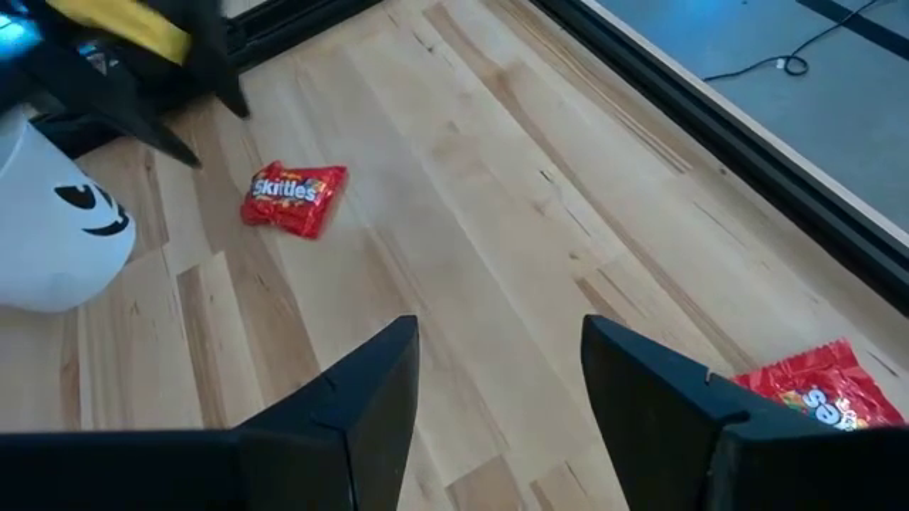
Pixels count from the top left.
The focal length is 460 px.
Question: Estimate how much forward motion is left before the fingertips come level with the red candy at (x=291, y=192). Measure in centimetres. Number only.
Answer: 27.7

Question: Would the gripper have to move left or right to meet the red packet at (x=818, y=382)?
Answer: right

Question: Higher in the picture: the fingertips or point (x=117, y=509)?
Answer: the fingertips

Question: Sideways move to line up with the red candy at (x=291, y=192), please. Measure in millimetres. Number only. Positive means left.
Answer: 153

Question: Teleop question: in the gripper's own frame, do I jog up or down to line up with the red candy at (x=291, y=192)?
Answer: down

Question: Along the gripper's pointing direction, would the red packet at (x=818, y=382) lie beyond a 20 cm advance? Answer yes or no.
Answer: no

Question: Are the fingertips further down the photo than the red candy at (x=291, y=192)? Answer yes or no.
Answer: yes

